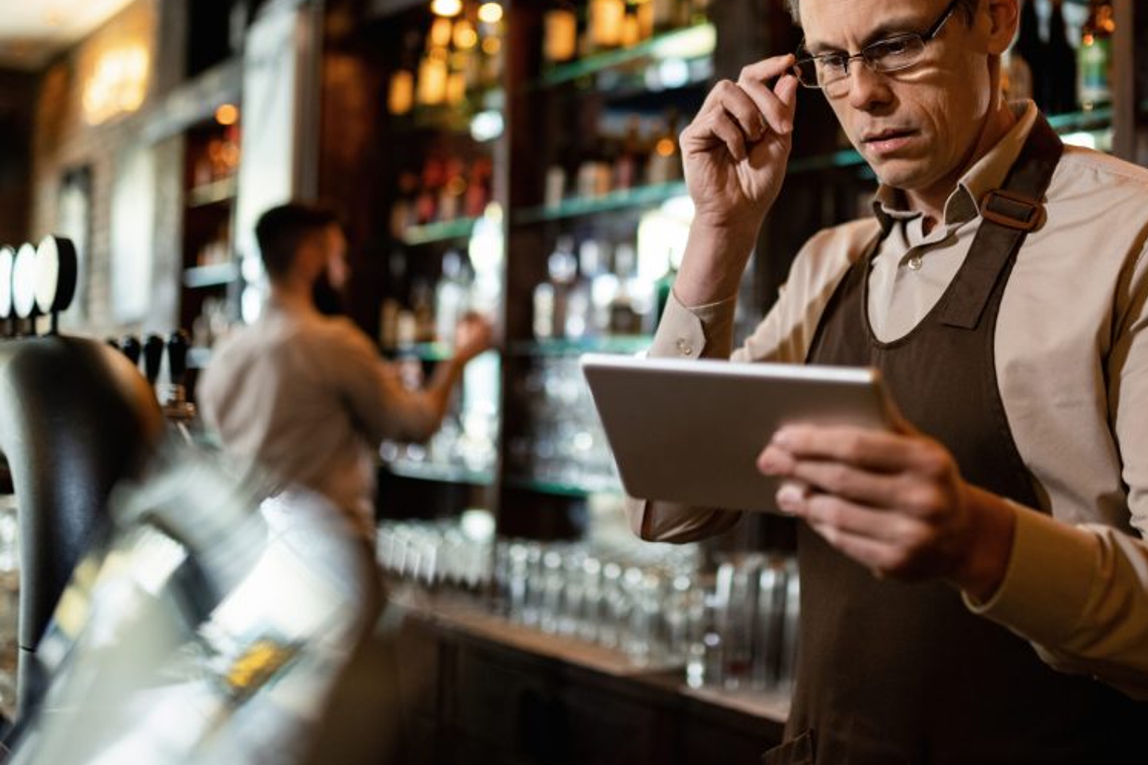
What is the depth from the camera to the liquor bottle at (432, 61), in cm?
511.1
